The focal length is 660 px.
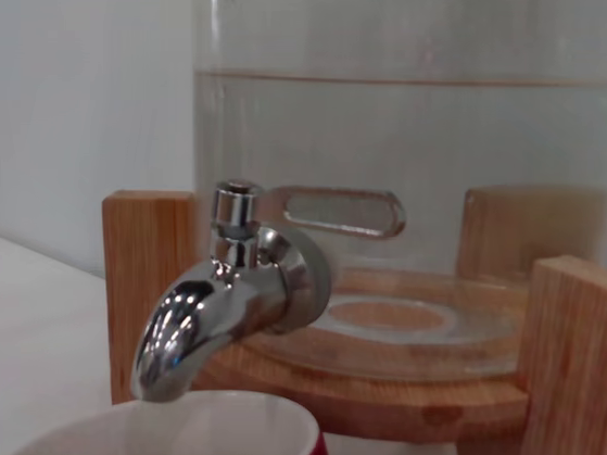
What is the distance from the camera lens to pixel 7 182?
2.239ft

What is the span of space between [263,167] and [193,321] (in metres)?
0.056

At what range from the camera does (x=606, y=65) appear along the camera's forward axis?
22.3cm

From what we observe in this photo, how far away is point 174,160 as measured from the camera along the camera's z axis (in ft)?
1.653

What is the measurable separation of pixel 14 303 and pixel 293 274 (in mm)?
417

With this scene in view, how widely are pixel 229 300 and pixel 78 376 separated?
28.2 cm

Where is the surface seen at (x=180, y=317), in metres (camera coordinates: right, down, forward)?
(-0.032, 0.024, 0.173)

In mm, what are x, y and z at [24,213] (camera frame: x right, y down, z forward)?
(-282, -14, 672)

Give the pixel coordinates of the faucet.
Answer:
(228, 313)

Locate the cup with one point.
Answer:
(169,443)

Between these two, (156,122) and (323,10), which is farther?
(156,122)

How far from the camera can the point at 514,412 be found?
196 millimetres

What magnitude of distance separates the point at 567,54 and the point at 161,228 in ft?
0.521

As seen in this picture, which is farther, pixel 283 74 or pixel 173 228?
pixel 173 228

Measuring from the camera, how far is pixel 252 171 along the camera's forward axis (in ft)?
0.675

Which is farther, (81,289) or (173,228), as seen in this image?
(81,289)

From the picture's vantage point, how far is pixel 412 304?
0.218 m

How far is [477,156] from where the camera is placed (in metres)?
0.207

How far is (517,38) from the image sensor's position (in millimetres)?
203
